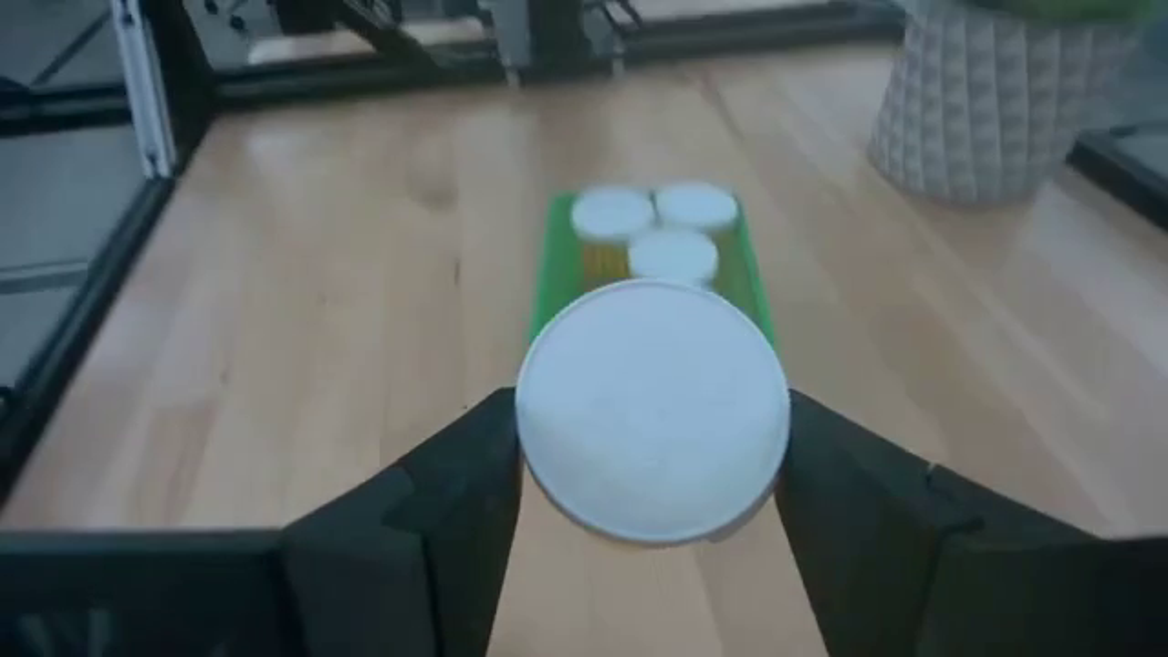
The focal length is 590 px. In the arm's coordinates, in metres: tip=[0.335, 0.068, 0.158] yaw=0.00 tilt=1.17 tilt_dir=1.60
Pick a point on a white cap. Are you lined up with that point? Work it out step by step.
White cap: pixel (650, 395)
Spot straight below the gripper: (639, 427)
Gap right in the picture ≈ 0.001 m
Gap up in the picture ≈ -0.003 m
Picture right, in the arm's axes = (cos(yaw), sin(yaw)) = (cos(0.00), sin(0.00)) = (1.000, 0.000)
Picture up, in the arm's axes = (-sin(yaw), cos(yaw)) = (0.000, 1.000)
Move = gap right × picture right + gap up × picture up = 0.001 × (1.000, 0.000) + (-0.003) × (0.000, 1.000) = (0.001, -0.003) m
Goal = tip + move = (0.335, 0.068) + (0.001, -0.003) = (0.336, 0.065) m
Length of the move = √(0.001² + (-0.003)²) = 0.003 m
Lined up (within 0.02 m)? 0.003 < 0.02, so yes
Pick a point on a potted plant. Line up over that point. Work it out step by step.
Potted plant: pixel (1008, 64)
Spot straight below the gripper: (639, 427)
Gap right in the picture ≈ 0.250 m
Gap up in the picture ≈ 0.311 m
Picture right, in the arm's axes = (cos(yaw), sin(yaw)) = (cos(0.00), sin(0.00)) = (1.000, 0.000)
Picture up, in the arm's axes = (-sin(yaw), cos(yaw)) = (0.000, 1.000)
Move = gap right × picture right + gap up × picture up = 0.250 × (1.000, 0.000) + 0.311 × (0.000, 1.000) = (0.250, 0.311) m
Goal = tip + move = (0.335, 0.068) + (0.250, 0.311) = (0.585, 0.379) m
Length of the move = √(0.250² + 0.311²) = 0.399 m
Lined up before the move (within 0.02 m)? 0.399 ≥ 0.02, so no
